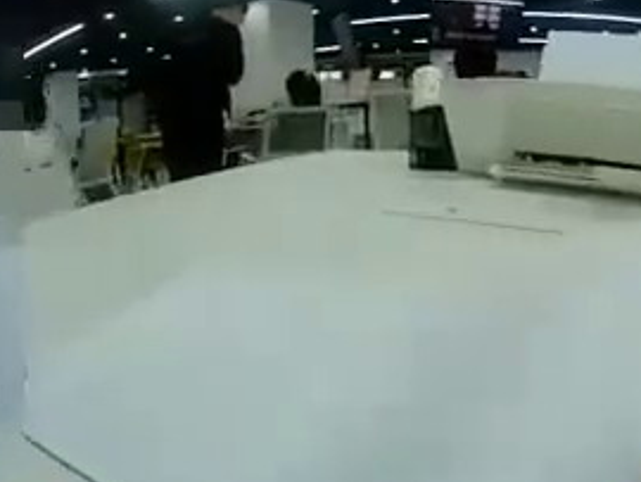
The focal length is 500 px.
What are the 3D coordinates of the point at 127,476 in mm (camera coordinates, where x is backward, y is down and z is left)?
(-139, 72, 65)

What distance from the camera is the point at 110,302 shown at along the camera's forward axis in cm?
29.9

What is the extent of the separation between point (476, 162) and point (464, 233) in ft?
1.197

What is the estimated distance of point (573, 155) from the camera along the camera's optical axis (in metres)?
0.655

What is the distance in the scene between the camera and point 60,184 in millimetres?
1848

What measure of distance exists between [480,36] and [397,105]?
3.630 feet

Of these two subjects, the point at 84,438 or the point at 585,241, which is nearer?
the point at 84,438

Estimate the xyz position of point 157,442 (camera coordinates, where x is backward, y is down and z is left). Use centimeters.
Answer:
(-15.5, 6.6, 5.8)

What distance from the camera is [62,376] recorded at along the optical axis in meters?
0.208

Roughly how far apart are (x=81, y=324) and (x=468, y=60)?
2.410 metres

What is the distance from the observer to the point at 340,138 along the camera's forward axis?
3.635 metres

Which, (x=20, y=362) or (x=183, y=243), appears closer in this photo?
(x=20, y=362)

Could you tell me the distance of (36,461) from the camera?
14.9cm

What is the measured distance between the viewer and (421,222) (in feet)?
1.469

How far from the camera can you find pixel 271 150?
10.097ft

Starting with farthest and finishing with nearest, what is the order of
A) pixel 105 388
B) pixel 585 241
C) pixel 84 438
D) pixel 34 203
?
pixel 34 203 → pixel 585 241 → pixel 105 388 → pixel 84 438

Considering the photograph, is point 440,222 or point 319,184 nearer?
point 440,222

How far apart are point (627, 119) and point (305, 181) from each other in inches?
18.15

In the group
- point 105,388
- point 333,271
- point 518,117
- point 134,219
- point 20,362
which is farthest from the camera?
point 518,117

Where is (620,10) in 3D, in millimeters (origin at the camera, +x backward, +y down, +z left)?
(-4254, -2613, -3054)

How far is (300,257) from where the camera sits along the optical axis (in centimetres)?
35.6

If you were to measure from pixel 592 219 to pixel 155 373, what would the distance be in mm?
422

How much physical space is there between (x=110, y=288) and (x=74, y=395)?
5.68 inches
